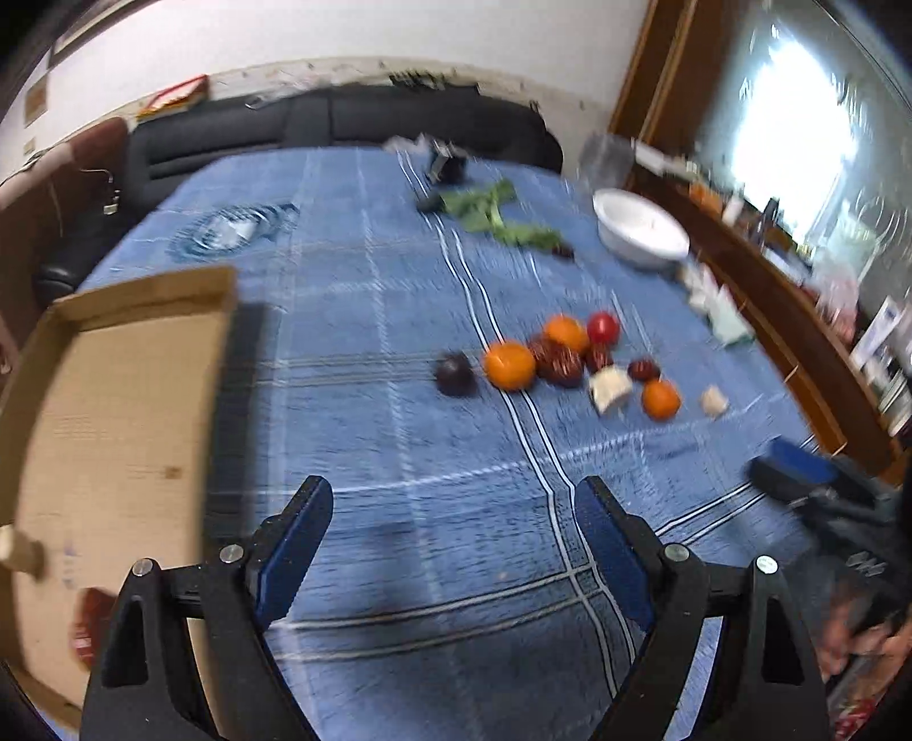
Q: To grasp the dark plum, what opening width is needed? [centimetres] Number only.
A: 2.4
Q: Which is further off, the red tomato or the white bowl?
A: white bowl
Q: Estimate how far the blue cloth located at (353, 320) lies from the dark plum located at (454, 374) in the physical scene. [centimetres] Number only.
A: 9.1
